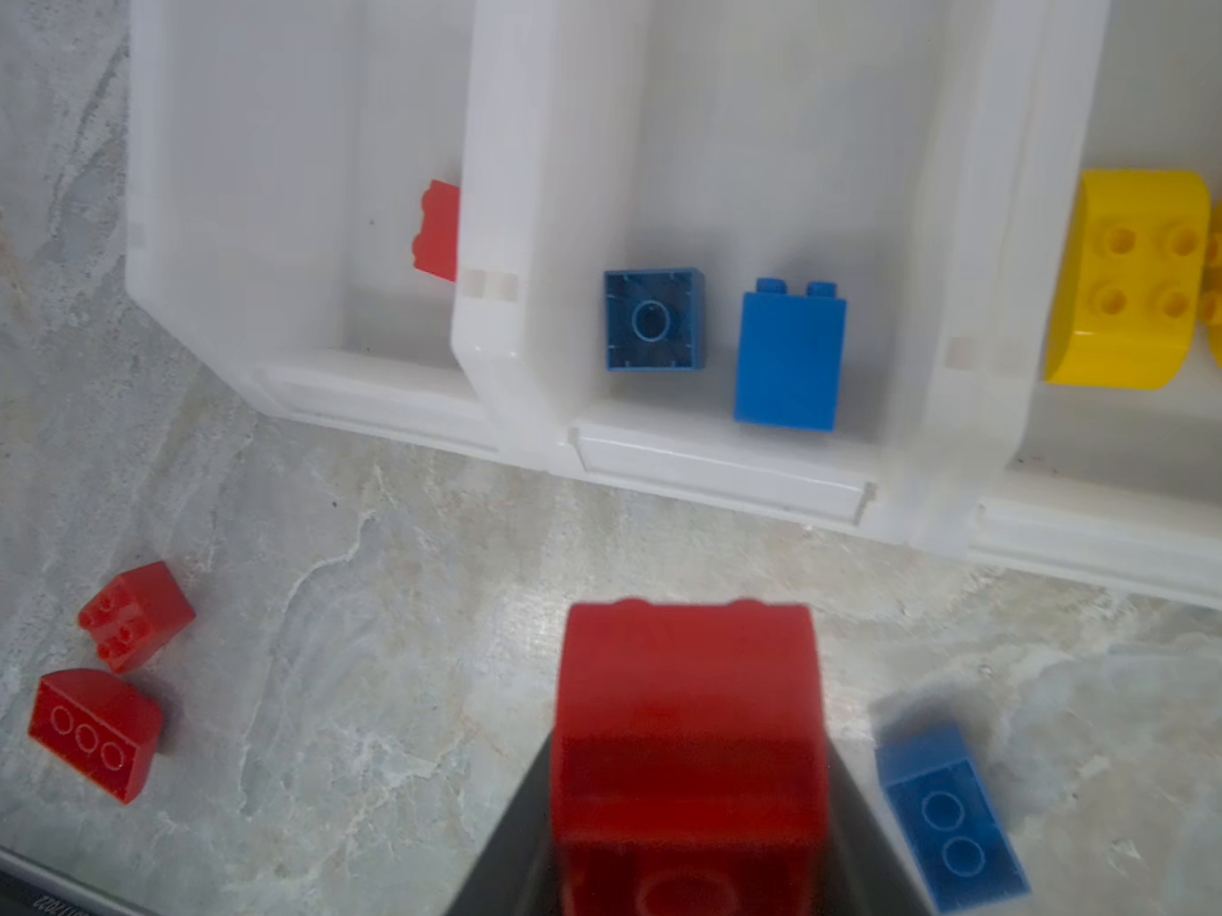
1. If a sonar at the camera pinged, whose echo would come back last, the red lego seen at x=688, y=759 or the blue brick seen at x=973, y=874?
the blue brick
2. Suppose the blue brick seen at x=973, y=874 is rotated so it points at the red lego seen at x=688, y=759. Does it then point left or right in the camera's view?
left
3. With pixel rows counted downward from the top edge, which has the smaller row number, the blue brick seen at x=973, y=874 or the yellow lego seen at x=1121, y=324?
the yellow lego
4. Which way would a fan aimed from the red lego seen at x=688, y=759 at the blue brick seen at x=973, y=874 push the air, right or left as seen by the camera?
right
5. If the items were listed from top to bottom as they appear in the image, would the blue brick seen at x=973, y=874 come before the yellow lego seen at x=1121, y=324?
no
